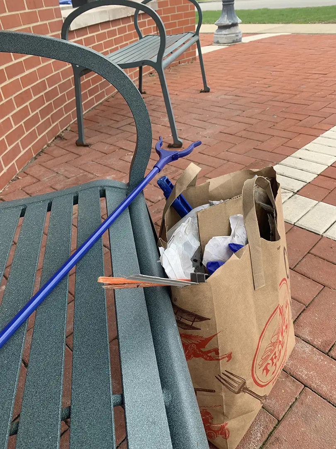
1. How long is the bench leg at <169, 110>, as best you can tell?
about 1.2 feet
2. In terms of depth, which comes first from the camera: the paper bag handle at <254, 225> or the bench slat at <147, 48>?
the paper bag handle
